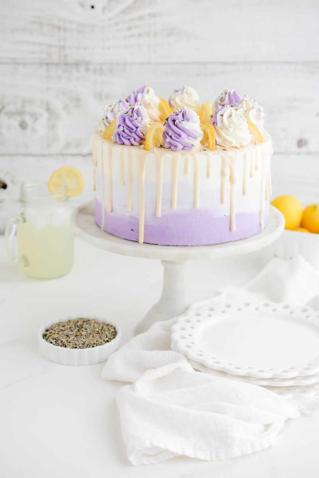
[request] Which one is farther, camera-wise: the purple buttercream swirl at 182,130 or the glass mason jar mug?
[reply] glass mason jar mug
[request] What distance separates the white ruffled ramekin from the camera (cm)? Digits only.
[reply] 94.8
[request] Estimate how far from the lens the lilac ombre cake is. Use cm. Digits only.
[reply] 91.2
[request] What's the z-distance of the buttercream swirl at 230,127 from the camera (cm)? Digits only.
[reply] 92.7
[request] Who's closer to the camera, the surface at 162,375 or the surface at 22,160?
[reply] surface at 162,375
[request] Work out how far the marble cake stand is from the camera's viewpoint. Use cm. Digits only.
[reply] 91.7
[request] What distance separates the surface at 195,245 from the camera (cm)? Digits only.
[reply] 93.7
